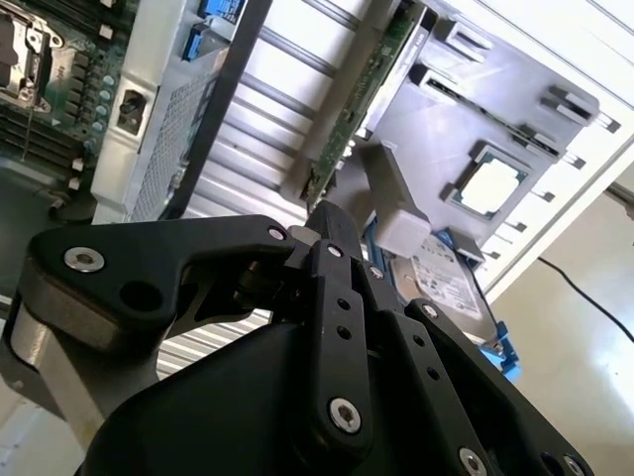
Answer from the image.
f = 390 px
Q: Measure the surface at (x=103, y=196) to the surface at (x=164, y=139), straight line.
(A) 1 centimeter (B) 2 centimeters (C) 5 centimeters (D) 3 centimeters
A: C
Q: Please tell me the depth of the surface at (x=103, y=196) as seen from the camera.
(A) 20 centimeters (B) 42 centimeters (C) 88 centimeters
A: A
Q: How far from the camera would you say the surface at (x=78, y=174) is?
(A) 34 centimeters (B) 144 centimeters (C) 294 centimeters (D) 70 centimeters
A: A
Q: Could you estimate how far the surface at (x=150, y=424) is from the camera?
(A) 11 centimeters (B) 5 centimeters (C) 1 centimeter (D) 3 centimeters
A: B
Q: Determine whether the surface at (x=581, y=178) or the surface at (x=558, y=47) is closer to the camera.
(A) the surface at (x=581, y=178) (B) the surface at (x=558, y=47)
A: B
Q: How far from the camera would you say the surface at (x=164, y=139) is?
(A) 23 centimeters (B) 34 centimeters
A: A
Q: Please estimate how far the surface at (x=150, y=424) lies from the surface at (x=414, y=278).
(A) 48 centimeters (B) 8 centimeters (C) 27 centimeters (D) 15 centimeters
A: C
